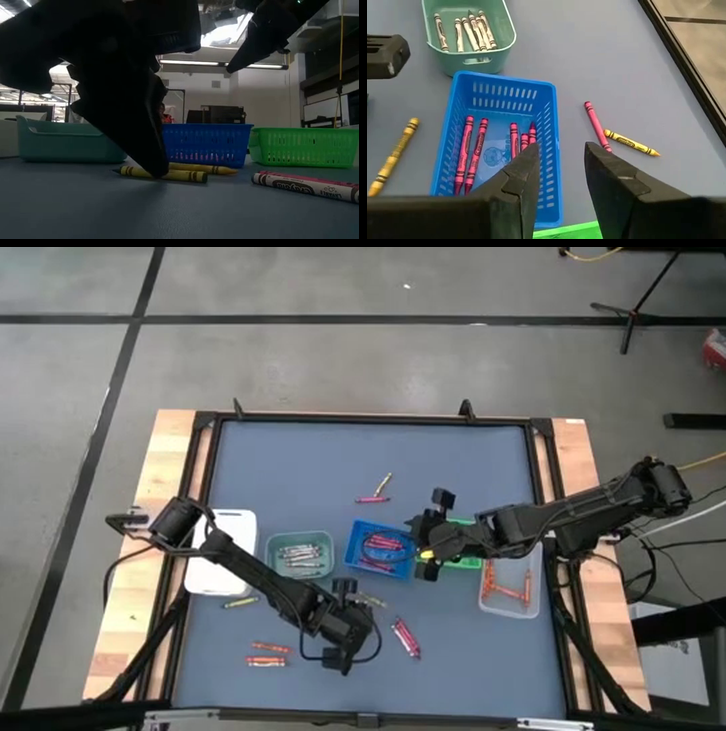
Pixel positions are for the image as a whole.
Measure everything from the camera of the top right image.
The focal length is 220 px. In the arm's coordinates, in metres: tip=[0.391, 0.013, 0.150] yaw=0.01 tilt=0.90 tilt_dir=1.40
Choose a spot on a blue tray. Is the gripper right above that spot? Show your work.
Blue tray: pixel (462, 93)
Going straight down, the gripper lands at: (520, 202)
Error right in the image ≈ -0.076 m
Error up in the image ≈ 0.107 m
Image right, in the arm's axes = (cos(yaw), sin(yaw)) = (cos(0.01), sin(0.01)) = (1.000, 0.010)
Image up, in the arm's axes = (-sin(yaw), cos(yaw)) = (-0.010, 1.000)
Move = error right × image right + error up × image up = -0.076 × (1.000, 0.010) + 0.107 × (-0.010, 1.000) = (-0.077, 0.106) m
New position = tip + move = (0.391, 0.013) + (-0.077, 0.106) = (0.314, 0.119) m
Length of the move = √((-0.077)² + 0.106²) = 0.131 m
Lined up (within 0.02 m)? 0.131 ≥ 0.02, so no
